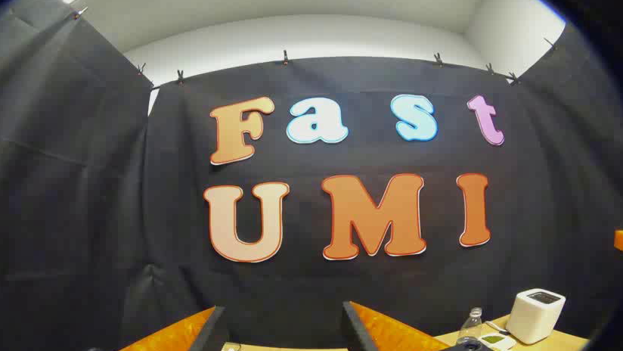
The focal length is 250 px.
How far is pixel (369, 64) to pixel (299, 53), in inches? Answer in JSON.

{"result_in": 14.2}

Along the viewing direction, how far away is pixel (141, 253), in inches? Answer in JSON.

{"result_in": 27.2}

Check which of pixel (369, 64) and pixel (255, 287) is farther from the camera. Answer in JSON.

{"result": "pixel (369, 64)"}

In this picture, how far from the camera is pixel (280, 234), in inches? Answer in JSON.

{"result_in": 30.1}

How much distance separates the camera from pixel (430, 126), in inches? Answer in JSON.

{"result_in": 34.0}

